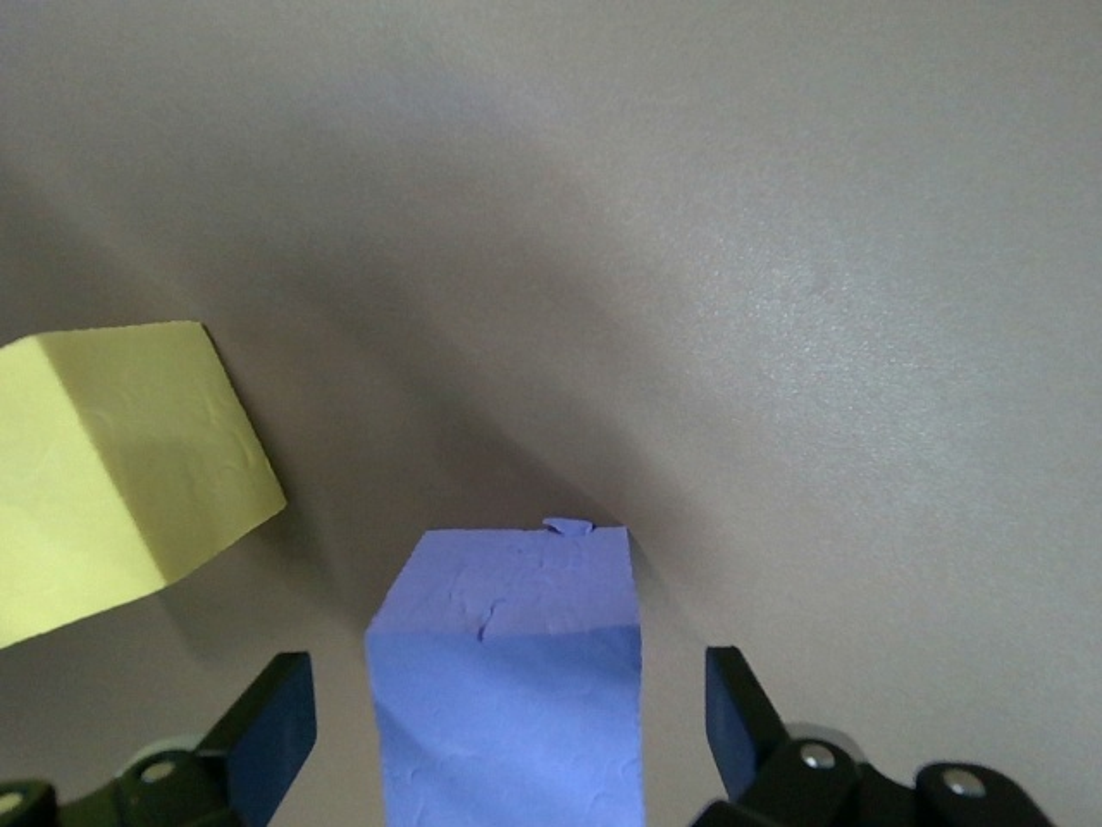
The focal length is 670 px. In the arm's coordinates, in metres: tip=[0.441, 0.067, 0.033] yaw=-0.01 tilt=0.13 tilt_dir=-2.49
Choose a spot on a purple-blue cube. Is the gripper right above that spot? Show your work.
Purple-blue cube: pixel (507, 645)
Spot straight below the gripper: (511, 658)
Offset right in the picture ≈ 0.004 m
Offset up in the picture ≈ 0.018 m
Picture right, in the arm's axes = (cos(yaw), sin(yaw)) = (cos(-0.01), sin(-0.01)) = (1.000, -0.010)
Picture up, in the arm's axes = (-sin(yaw), cos(yaw)) = (0.010, 1.000)
Move = offset right * picture right + offset up * picture up = 0.004 * (1.000, -0.010) + 0.018 * (0.010, 1.000) = (0.004, 0.018) m
Goal = tip + move = (0.441, 0.067) + (0.004, 0.018) = (0.445, 0.085) m
Distance to move = sqrt(0.004^2 + 0.018^2) = 0.018 m
Lined up (within 0.02 m)? 0.018 < 0.02, so yes
